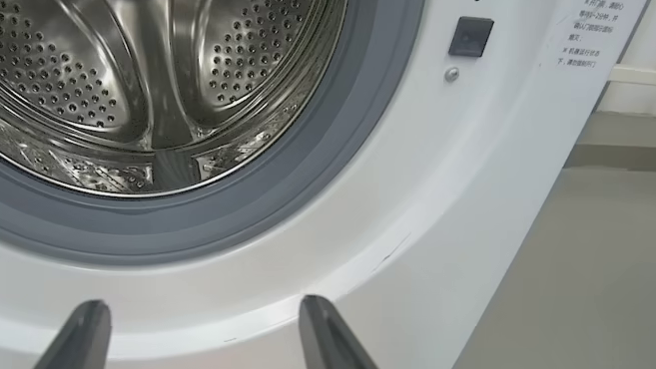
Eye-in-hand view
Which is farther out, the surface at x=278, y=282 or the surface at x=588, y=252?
the surface at x=588, y=252
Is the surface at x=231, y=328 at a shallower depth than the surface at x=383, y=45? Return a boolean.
false
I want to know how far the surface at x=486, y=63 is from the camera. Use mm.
331 mm
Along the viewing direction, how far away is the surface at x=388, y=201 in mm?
367 mm
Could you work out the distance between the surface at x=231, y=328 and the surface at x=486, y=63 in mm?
258 mm
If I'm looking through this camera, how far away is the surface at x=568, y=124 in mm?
342 mm
